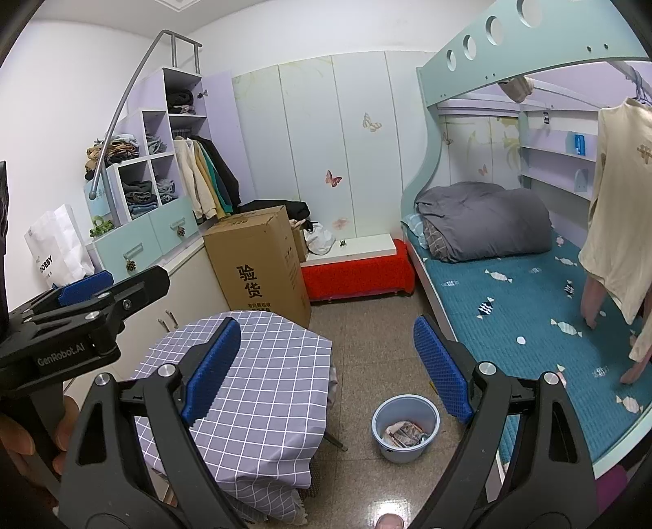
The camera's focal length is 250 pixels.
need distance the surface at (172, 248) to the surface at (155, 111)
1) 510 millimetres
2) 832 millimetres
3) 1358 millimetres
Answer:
2
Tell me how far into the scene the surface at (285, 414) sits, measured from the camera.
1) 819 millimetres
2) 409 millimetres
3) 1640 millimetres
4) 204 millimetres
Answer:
2
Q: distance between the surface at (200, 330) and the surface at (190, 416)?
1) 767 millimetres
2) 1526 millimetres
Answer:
1
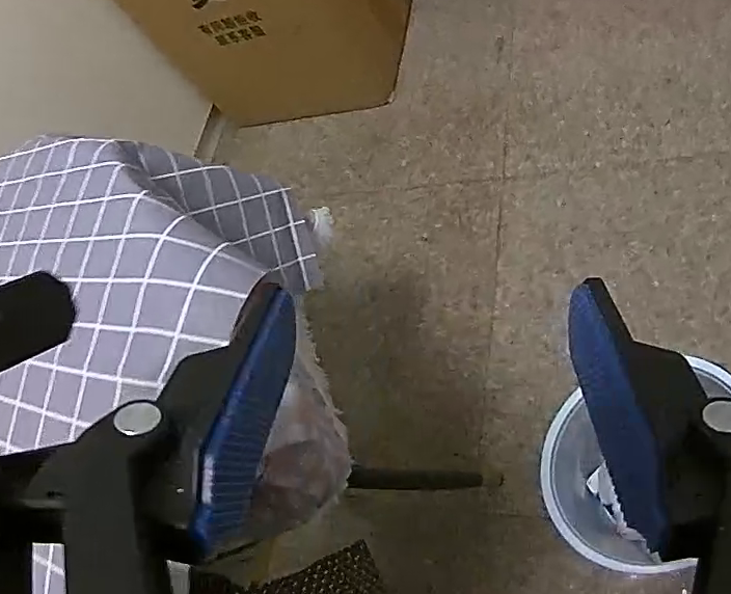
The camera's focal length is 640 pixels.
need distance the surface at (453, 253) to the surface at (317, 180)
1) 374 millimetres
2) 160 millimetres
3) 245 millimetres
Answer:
1
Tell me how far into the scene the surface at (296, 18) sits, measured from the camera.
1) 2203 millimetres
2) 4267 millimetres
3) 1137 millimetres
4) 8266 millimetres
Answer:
3
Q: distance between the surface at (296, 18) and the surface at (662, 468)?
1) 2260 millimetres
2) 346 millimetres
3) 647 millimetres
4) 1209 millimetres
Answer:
4
